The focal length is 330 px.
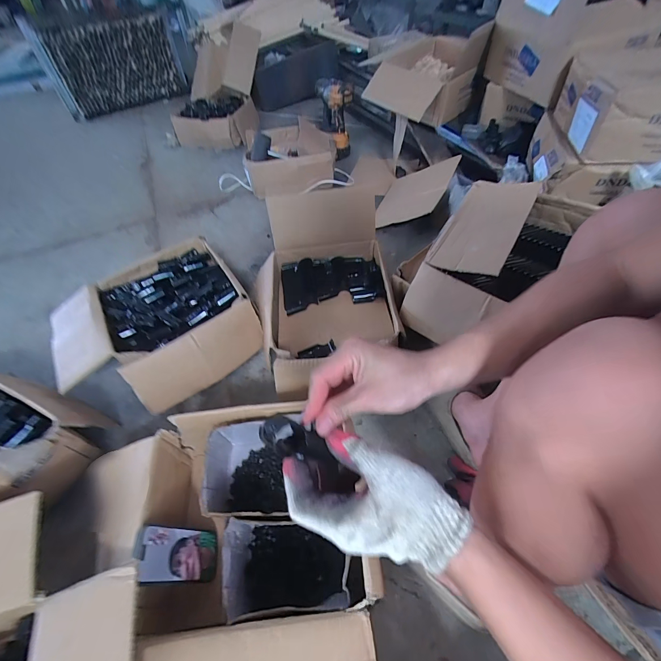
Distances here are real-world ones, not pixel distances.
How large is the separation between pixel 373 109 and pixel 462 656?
1913mm

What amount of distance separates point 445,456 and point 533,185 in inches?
23.18

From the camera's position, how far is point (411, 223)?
104.6 cm

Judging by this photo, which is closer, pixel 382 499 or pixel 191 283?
pixel 382 499

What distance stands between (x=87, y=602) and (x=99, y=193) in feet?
5.048

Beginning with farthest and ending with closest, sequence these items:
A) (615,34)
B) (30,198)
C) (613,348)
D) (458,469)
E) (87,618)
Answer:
(30,198) → (615,34) → (458,469) → (87,618) → (613,348)

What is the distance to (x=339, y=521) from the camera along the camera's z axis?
0.256 m

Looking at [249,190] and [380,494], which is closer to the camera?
[380,494]

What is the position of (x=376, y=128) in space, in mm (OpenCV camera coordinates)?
(226, -1000, 1642)

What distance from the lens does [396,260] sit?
104.6 centimetres

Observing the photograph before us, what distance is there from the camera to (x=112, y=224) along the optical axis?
1306 millimetres

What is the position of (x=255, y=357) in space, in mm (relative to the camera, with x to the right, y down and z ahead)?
(-187, 68, 827)

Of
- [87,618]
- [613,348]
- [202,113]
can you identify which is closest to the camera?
[613,348]

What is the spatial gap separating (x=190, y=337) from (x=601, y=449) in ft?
2.300

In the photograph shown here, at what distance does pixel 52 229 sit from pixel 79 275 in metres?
0.343

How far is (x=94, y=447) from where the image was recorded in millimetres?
671

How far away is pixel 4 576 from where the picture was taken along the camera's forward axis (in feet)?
1.430

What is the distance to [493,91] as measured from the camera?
1008mm

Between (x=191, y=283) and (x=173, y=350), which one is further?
(x=191, y=283)

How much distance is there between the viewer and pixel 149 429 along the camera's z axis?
717mm

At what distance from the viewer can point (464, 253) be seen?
2.115 feet

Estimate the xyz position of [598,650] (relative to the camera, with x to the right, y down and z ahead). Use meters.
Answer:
(0.181, 0.216, 0.224)

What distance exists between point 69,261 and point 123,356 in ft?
2.584
